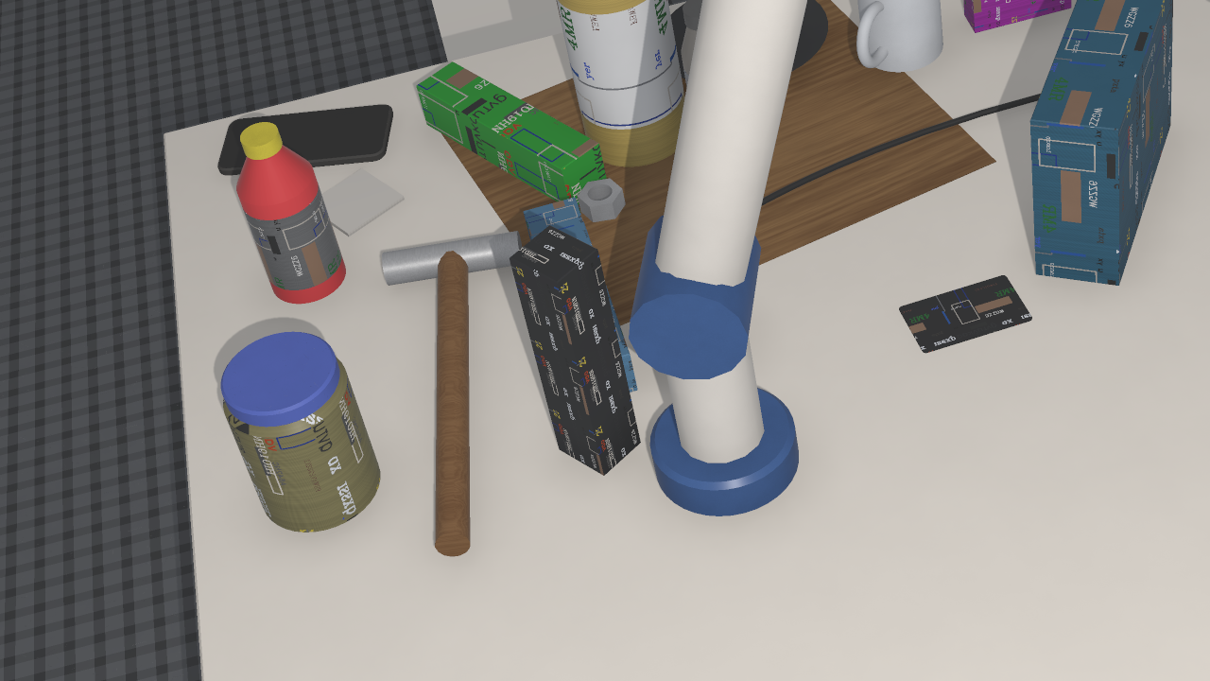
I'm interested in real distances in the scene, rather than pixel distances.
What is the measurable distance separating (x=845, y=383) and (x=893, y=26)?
37.2 centimetres

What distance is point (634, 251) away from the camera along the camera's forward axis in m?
1.720

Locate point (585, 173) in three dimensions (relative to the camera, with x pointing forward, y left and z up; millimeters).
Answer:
(1762, 16, 136)

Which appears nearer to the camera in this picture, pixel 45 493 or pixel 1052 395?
pixel 1052 395

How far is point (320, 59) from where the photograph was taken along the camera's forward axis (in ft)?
11.013

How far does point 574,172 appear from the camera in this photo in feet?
5.747

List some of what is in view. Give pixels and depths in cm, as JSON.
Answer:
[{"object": "tile", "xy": [359, 201], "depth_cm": 181.8}, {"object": "box", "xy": [576, 348], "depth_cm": 146.4}]

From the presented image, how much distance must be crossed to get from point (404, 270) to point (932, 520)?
1.610 ft

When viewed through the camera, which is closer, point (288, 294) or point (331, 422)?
point (331, 422)

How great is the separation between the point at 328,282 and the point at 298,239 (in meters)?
0.055

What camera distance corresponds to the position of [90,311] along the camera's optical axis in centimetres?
300.6

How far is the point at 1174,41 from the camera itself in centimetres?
180.0

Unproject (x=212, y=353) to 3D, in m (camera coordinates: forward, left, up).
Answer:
(1.716, 0.312, -0.010)

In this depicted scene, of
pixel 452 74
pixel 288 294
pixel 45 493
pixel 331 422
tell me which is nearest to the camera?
pixel 331 422

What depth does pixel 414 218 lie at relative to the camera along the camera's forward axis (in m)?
1.797

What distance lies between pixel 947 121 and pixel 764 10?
1.889 ft

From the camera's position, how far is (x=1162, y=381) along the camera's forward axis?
1527 mm

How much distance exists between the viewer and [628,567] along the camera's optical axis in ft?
4.872
